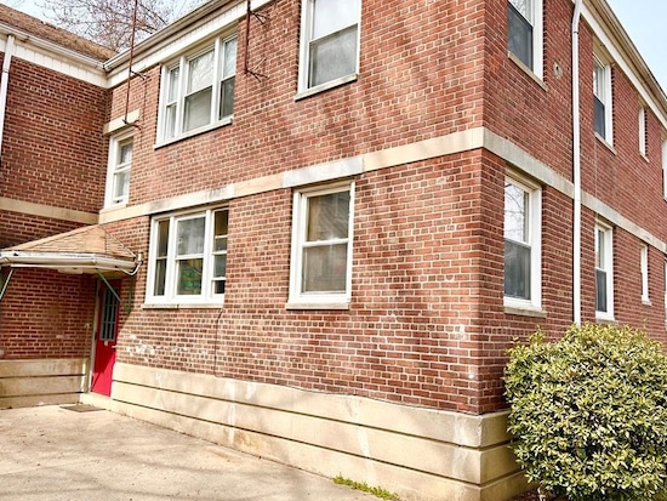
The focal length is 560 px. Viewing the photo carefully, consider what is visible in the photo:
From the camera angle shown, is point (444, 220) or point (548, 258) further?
point (548, 258)

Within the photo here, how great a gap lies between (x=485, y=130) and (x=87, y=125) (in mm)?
9357

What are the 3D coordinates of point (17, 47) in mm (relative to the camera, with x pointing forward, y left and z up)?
(11218, 6176, 3956)

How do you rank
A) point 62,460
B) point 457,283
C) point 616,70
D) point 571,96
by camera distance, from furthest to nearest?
point 616,70 → point 571,96 → point 62,460 → point 457,283

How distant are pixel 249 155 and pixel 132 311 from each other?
394 centimetres

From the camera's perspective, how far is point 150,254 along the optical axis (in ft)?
34.1

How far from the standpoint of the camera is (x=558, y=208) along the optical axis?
25.0 ft

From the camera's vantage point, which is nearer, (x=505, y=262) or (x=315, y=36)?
(x=505, y=262)

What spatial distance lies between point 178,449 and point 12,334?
16.0ft

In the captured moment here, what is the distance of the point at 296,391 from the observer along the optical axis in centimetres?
724

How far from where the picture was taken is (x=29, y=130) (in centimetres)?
1128

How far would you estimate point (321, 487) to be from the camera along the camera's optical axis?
20.6 feet

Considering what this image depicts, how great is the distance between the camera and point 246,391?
792cm

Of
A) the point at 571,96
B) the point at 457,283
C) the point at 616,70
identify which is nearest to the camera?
the point at 457,283

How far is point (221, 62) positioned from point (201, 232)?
2992 mm

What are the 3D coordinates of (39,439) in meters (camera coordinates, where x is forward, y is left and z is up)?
(8.16, 4.28, -2.76)

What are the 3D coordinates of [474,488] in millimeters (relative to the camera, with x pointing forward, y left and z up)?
(5364, -1383, -2326)

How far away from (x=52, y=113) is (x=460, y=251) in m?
9.53

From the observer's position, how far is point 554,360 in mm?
5588

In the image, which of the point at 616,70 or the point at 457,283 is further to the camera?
the point at 616,70

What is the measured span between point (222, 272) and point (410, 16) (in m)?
4.76

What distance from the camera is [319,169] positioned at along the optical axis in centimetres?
753

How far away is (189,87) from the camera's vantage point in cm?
1060
